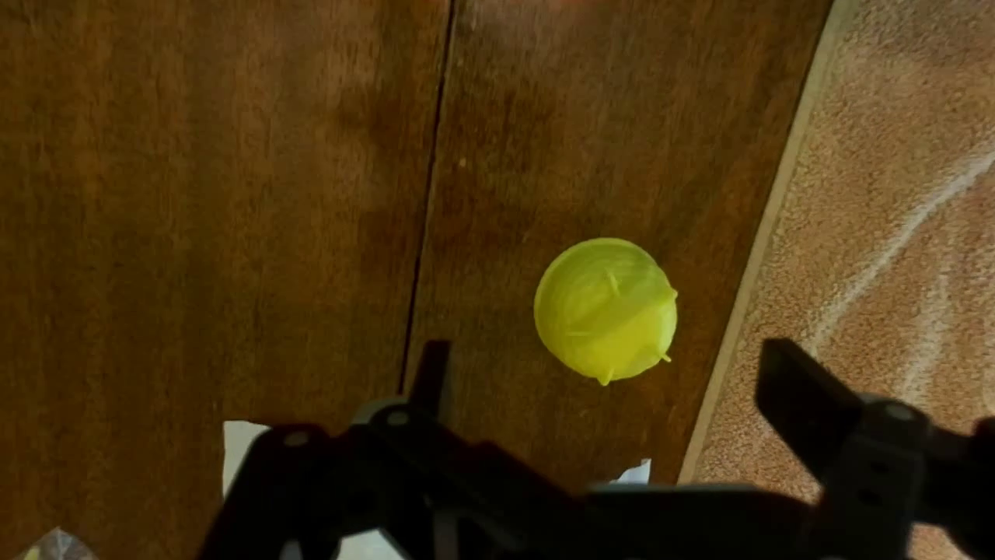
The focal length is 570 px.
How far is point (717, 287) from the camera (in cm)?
25.6
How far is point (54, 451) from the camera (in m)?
0.242
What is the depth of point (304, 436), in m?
0.107
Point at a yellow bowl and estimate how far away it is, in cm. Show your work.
Pixel: (606, 296)
Edge pixels: (577, 244), (634, 375)
Apparent size = sqrt((634 - 577)**2 + (375 - 244)**2) = 143 px
Physical size ~ 5.7 cm
Distance from the camera = focal length * physical size / apparent size = 570 * 5.7 / 143 = 22.7 cm
